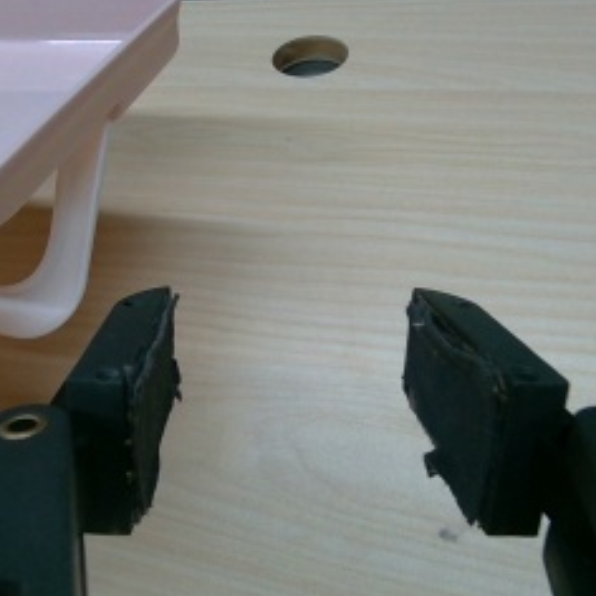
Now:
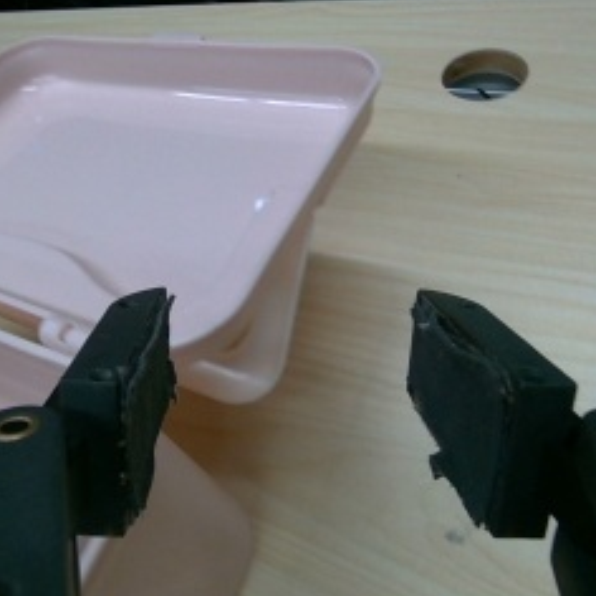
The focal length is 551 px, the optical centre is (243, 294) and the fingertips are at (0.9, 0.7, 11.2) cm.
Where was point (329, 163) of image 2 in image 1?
[110, 66]
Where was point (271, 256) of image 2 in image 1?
[28, 140]
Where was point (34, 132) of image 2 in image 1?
out of view
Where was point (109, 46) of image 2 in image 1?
out of view
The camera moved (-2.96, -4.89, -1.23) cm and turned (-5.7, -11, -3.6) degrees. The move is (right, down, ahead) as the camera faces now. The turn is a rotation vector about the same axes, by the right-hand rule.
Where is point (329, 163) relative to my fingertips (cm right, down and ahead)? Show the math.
Match in image 1: (110, 66)
Lens distortion: small
Without the rotation = (110, 66) rotated by (5.7, 11, 3.6) degrees = (231, 1)
Parallax in y = 1 - 163 = -162 px
Pixels from centre = 1 - 294 = -293 px
Depth = (focal length * move down - pixels from centre * move ahead) / parallax = (551 * (-4.89) - (-293) * (-1.23)) / (-162) = (-2694.39 - 360.39) / (-162) = -3054.78 / (-162) = 18.9 cm
Right of the camera = (x - centre x) * depth / focal length = (329 - 243) * 18.9 / 551 = 2.9 cm
Down from the camera = (y - centre y) * depth / focal length = (163 - 294) * 18.9 / 551 = -4.5 cm
From the fingertips = (right, down, depth) - fingertips = (2.9, -4.5, 18.9) - (0.9, 0.7, 11.2) = (2.0, -5.2, 7.7) cm
Between the fingers? no
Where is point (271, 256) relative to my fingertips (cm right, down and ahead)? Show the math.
Match in image 1: (28, 140)
Lens distortion: small
Without the rotation = (28, 140) rotated by (5.7, 11, 3.6) degrees = (149, 79)
Parallax in y = 79 - 256 = -177 px
Pixels from centre = 79 - 294 = -215 px
Depth = (focal length * move down - pixels from centre * move ahead) / parallax = (551 * (-4.89) - (-215) * (-1.23)) / (-177) = (-2694.39 - 264.45) / (-177) = -2958.84 / (-177) = 16.7 cm
Right of the camera = (x - centre x) * depth / focal length = (271 - 243) * 16.7 / 551 = 0.8 cm
Down from the camera = (y - centre y) * depth / focal length = (256 - 294) * 16.7 / 551 = -1.2 cm
From the fingertips = (right, down, depth) - fingertips = (0.8, -1.2, 16.7) - (0.9, 0.7, 11.2) = (-0.1, -1.9, 5.5) cm
Between the fingers? no
